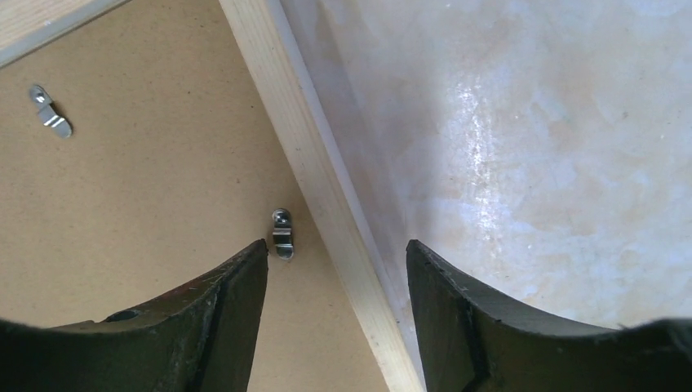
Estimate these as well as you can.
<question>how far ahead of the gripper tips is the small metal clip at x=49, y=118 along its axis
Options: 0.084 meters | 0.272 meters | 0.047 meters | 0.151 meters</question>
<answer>0.047 meters</answer>
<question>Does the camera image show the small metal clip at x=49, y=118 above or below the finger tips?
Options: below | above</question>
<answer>above</answer>
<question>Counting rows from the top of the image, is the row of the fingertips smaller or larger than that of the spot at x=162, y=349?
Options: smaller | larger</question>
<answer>smaller</answer>
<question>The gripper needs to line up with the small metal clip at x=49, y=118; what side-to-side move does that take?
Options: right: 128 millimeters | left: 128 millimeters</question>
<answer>left: 128 millimeters</answer>
